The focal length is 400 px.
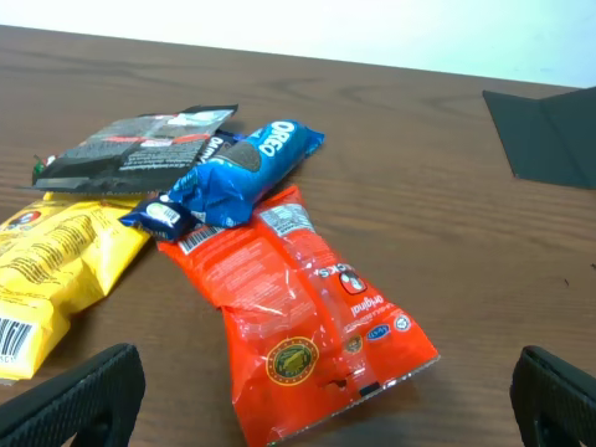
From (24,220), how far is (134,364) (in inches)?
8.82

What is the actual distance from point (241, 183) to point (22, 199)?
7.46 inches

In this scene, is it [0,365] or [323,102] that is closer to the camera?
[0,365]

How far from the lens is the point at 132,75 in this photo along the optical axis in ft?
1.615

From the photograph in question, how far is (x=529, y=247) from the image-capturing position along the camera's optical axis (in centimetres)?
32.6

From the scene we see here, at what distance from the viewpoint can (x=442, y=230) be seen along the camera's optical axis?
334mm

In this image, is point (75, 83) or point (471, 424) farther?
point (75, 83)

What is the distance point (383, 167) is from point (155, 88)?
276 mm

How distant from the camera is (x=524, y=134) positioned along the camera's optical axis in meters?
0.462

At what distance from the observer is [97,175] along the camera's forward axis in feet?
0.956

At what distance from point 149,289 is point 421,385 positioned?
18.4 cm

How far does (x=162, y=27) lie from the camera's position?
1.867ft

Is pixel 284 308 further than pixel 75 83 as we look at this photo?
No

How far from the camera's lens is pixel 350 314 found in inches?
8.92

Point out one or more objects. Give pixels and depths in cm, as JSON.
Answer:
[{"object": "red packet", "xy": [297, 311], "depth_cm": 22.2}]

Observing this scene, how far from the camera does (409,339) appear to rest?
228 mm

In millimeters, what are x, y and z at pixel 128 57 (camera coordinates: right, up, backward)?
(-215, 211, -525)

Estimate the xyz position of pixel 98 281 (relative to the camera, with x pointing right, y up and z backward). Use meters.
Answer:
(-0.122, -0.035, -0.255)
